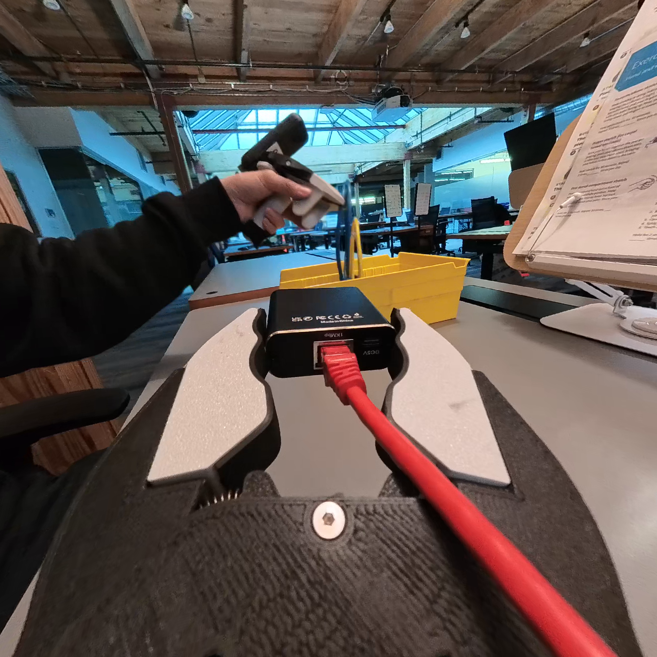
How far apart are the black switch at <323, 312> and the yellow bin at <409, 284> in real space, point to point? That's roughly 0.34 meters.
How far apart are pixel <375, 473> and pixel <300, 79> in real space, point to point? That's roughly 5.98 meters.
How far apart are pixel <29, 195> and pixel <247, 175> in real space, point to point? That's roughly 5.27 meters.
